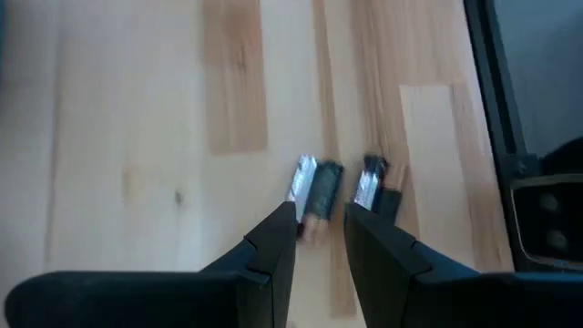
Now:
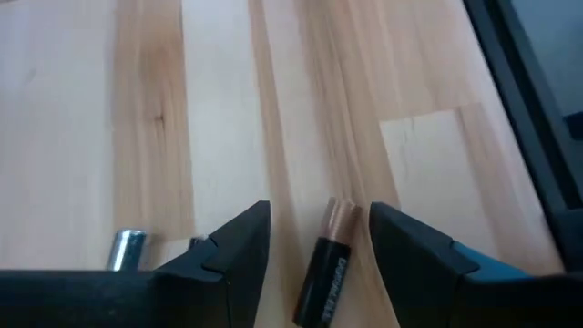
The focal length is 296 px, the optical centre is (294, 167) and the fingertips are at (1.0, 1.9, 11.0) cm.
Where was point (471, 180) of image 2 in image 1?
[453, 133]
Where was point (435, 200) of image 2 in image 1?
[430, 143]
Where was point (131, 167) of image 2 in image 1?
[220, 99]
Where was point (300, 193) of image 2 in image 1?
[343, 133]
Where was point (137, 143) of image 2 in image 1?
[224, 82]
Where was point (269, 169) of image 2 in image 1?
[322, 116]
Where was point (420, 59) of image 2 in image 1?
[431, 45]
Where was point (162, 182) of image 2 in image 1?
[244, 113]
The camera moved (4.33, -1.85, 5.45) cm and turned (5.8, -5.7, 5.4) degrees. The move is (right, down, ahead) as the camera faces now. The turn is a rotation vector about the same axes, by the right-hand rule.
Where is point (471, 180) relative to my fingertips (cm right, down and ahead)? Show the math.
In image 1: (453, 133)
Lens distortion: small
With the camera's turn undone = (453, 133) rotated by (-5.8, 5.7, -5.4) degrees = (489, 145)
Disparity in y = 145 - 180 = -35 px
Pixels from centre = 145 - 167 = -22 px
Depth = (focal length * move down - pixels from centre * move ahead) / disparity = (296 * (-1.85) - (-22) * 5.45) / (-35) = (-547.6 - (-119.9)) / (-35) = -427.7 / (-35) = 12.2 cm
Right of the camera = (x - centre x) * depth / focal length = (471 - 294) * 12.2 / 296 = 7.3 cm
Down from the camera = (y - centre y) * depth / focal length = (180 - 167) * 12.2 / 296 = 0.5 cm
From the fingertips = (right, down, depth) - fingertips = (7.3, 0.5, 12.2) - (1.0, 1.9, 11.0) = (6.3, -1.4, 1.2) cm
Would closing now pinch that exact spot? no
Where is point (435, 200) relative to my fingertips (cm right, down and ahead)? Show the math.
In image 1: (430, 143)
Lens distortion: small
With the camera's turn undone = (430, 143) rotated by (-5.8, 5.7, -5.4) degrees = (465, 158)
Disparity in y = 158 - 200 = -42 px
Pixels from centre = 158 - 167 = -9 px
Depth = (focal length * move down - pixels from centre * move ahead) / disparity = (296 * (-1.85) - (-9) * 5.45) / (-42) = (-547.6 - (-49.05)) / (-42) = -498.55 / (-42) = 11.9 cm
Right of the camera = (x - centre x) * depth / focal length = (435 - 294) * 11.9 / 296 = 5.7 cm
Down from the camera = (y - centre y) * depth / focal length = (200 - 167) * 11.9 / 296 = 1.3 cm
From the fingertips = (right, down, depth) - fingertips = (5.7, 1.3, 11.9) - (1.0, 1.9, 11.0) = (4.7, -0.6, 0.9) cm
Would closing now pinch that exact spot? maybe
